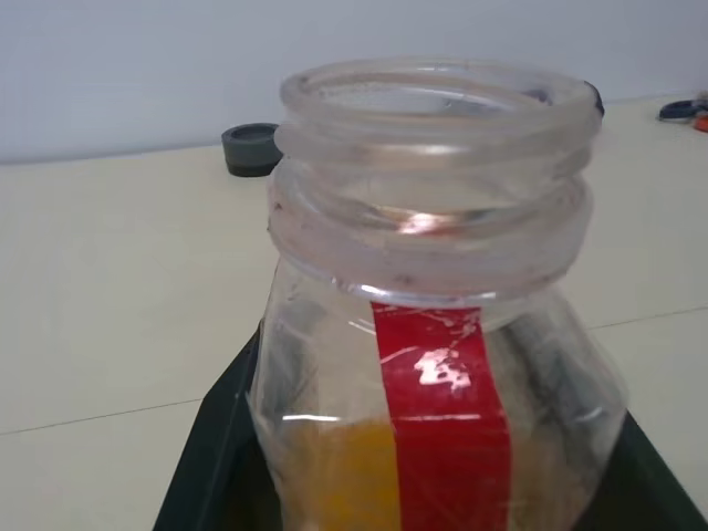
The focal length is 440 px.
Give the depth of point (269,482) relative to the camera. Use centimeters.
Roughly 6.6 cm from the viewpoint.
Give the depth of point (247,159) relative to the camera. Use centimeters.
Roughly 43.1 cm from the viewpoint.
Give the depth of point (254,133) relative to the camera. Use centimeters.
Roughly 45.8 cm from the viewpoint.
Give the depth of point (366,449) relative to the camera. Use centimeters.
Roughly 6.8 cm from the viewpoint.
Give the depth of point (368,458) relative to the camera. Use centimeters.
Roughly 6.8 cm from the viewpoint.
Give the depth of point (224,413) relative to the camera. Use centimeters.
Roughly 6.7 cm from the viewpoint.
